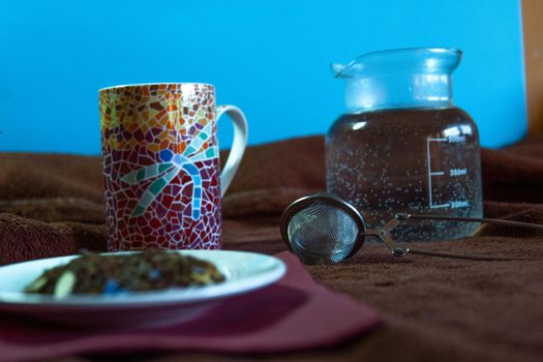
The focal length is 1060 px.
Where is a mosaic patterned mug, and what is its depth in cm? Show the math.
Position in the image: (166, 166)
Edges: (166, 85), (166, 246)
Apparent span = 246 − 85 = 161 px
Physical span ≈ 9.8 cm
Depth = focal length × physical span / apparent span = 1060 × 9.8 / 161 = 64.5 cm
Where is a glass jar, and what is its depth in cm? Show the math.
Position in the image: (404, 144)
Edges: (382, 53), (431, 239)
Apparent span = √((431 − 382)² + (239 − 53)²) = 192 px
Physical span ≈ 13.2 cm
Depth = focal length × physical span / apparent span = 1060 × 13.2 / 192 = 72.9 cm
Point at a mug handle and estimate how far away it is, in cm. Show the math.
Position in the image: (235, 145)
Edges: (222, 195), (236, 107)
Apparent span = √((236 − 222)² + (195 − 107)²) = 89 px
Physical span ≈ 6.2 cm
Depth = focal length × physical span / apparent span = 1060 × 6.2 / 89 = 73.8 cm
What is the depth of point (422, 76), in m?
0.737
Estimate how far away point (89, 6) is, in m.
0.986
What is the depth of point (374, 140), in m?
0.724
